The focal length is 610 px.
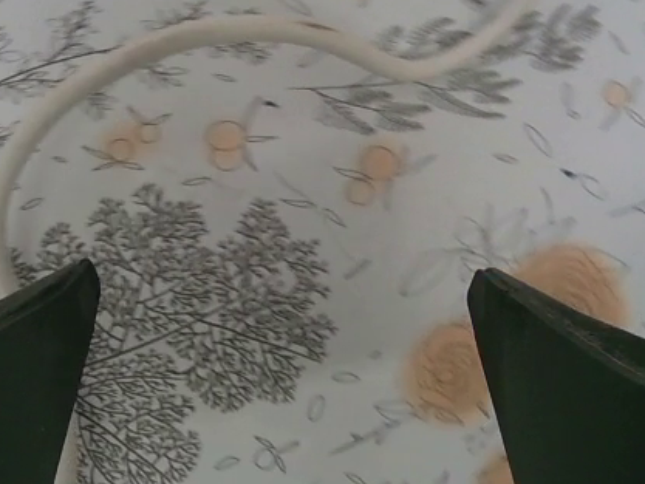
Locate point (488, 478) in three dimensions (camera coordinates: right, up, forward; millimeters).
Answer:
(50, -72, 192)

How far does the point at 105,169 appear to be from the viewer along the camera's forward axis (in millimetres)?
169

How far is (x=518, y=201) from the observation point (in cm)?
20.0

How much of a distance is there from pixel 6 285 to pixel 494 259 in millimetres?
144

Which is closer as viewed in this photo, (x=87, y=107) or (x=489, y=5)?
(x=87, y=107)

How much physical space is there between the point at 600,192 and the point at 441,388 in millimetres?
85

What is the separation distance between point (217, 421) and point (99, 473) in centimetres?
3.4

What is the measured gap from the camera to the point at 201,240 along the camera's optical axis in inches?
6.88

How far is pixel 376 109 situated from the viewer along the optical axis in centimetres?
19.0

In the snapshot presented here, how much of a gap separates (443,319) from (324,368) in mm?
40

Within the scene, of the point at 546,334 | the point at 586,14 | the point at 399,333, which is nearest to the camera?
the point at 546,334

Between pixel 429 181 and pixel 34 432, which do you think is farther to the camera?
pixel 429 181

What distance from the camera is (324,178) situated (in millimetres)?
184

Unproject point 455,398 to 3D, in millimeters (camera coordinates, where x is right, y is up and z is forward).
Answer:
(40, -47, 191)

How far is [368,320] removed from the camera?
0.19m

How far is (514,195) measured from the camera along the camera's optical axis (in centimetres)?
20.0

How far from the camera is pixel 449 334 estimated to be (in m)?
0.19

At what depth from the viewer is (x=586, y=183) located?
20.6cm

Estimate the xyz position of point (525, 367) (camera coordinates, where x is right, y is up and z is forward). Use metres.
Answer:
(0.038, -0.024, 0.119)

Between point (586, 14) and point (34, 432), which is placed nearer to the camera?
point (34, 432)

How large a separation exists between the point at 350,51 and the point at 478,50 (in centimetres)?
4.4

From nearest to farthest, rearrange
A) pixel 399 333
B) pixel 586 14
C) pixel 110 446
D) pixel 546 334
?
pixel 546 334, pixel 110 446, pixel 399 333, pixel 586 14

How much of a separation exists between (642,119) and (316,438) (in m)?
0.15
